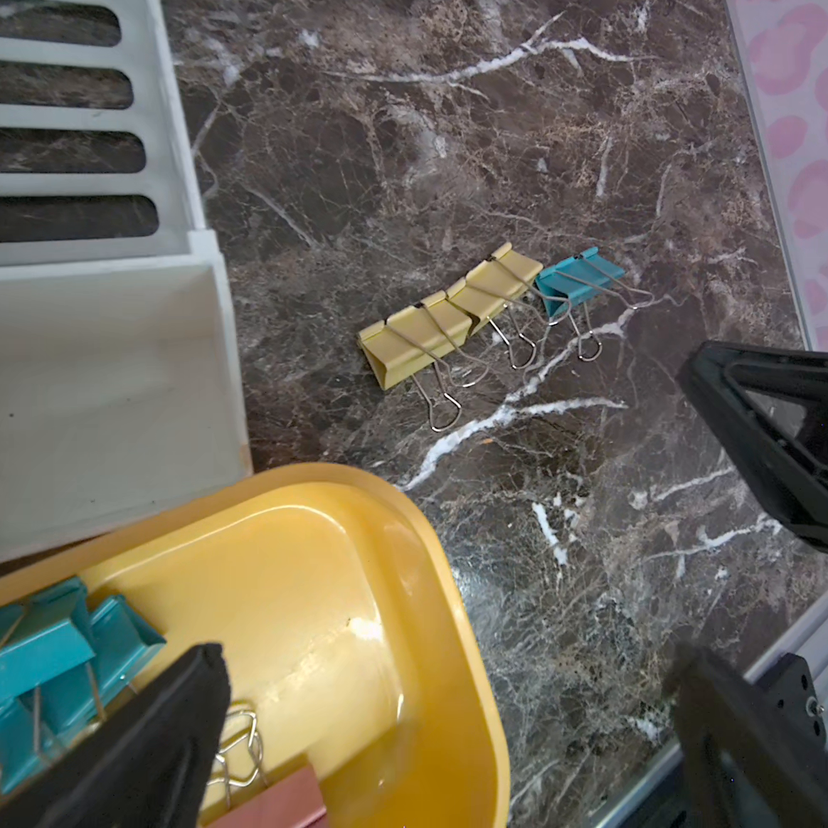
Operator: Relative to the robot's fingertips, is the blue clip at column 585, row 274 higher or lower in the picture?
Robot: Higher.
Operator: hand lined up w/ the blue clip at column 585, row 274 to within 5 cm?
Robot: No.
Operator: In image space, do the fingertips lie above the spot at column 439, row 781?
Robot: Yes.
